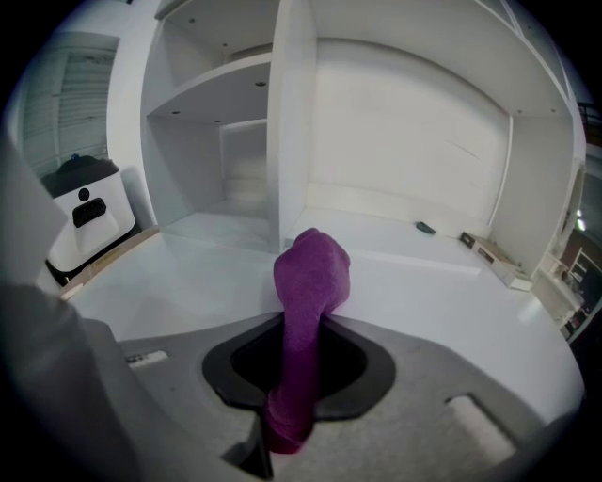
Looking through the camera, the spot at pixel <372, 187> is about 34.6 centimetres away.
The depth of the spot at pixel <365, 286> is 16.1 centimetres.
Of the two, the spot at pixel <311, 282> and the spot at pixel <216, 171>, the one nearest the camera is the spot at pixel <311, 282>.
